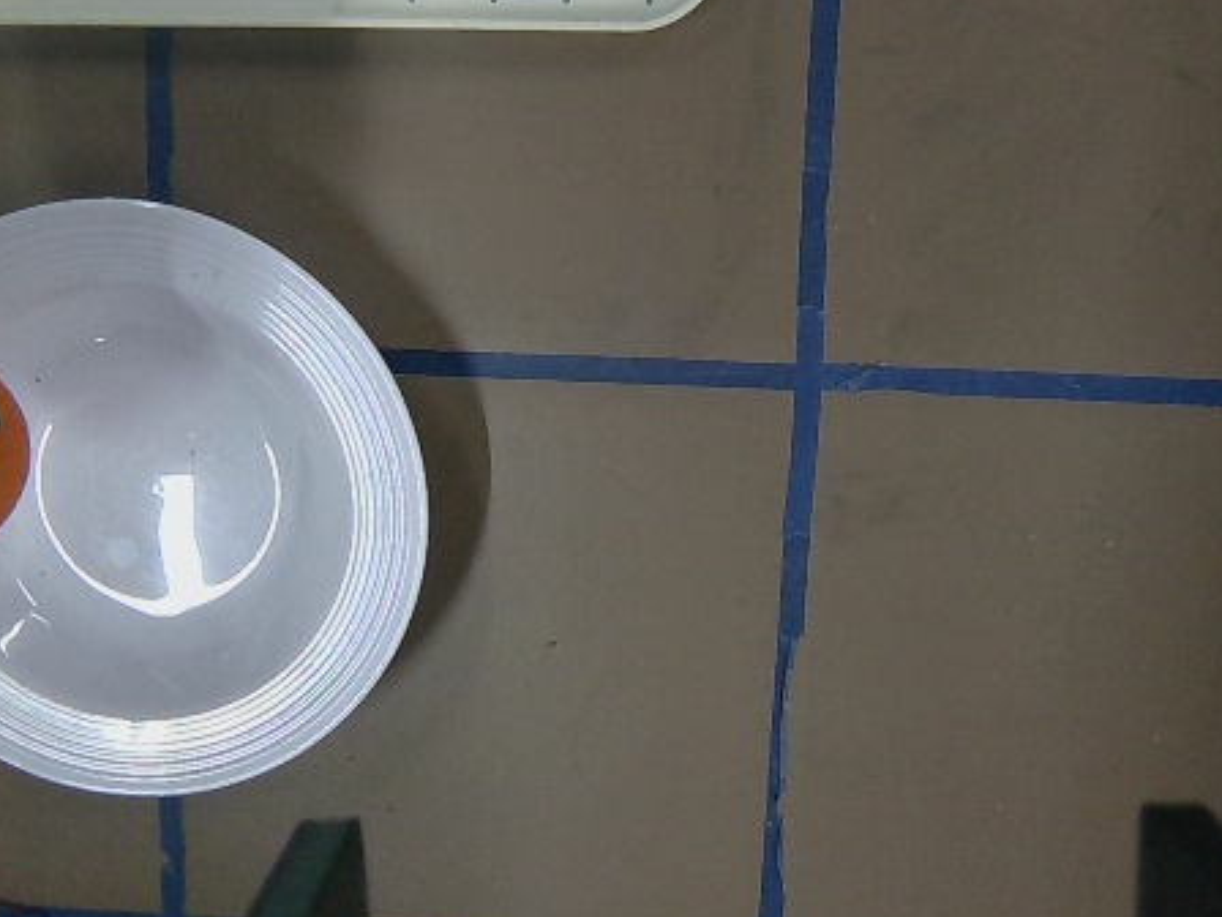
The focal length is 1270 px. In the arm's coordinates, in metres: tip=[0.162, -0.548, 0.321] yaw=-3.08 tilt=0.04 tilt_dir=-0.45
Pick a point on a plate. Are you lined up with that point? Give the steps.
Plate: at (192, 593)
Spot straight below the gripper: (712, 455)
Offset right in the image ≈ -0.202 m
Offset up in the image ≈ -0.050 m
Image right, in the arm's axes = (cos(yaw), sin(yaw)) = (cos(-3.08), sin(-3.08)) = (-0.998, -0.062)
Image up, in the arm's axes = (-sin(yaw), cos(yaw)) = (0.062, -0.998)
Move = offset right × image right + offset up × image up = -0.202 × (-0.998, -0.062) + (-0.050) × (0.062, -0.998) = (0.198, 0.062) m
Goal = tip + move = (0.162, -0.548) + (0.198, 0.062) = (0.360, -0.486) m
Distance to move = √(0.198² + 0.062²) = 0.207 m
Lined up (within 0.02 m)? 0.207 ≥ 0.02, so no
